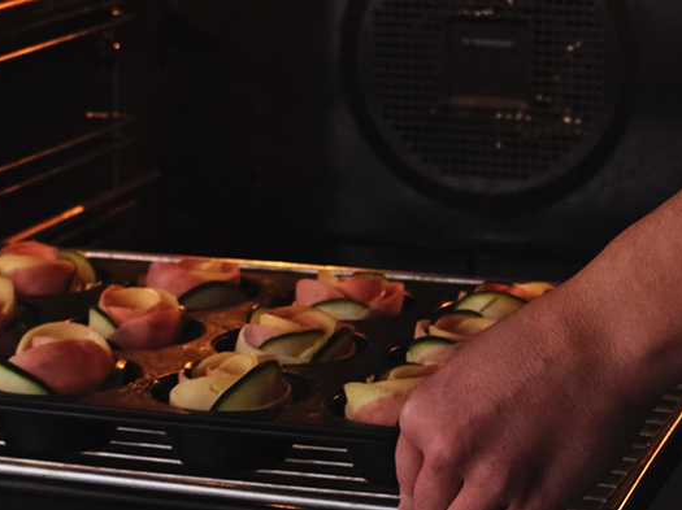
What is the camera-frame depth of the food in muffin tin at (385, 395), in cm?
118.8
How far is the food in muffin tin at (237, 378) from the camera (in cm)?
122.6
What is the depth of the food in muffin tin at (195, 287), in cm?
156.0
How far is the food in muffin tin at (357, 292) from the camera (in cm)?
150.5
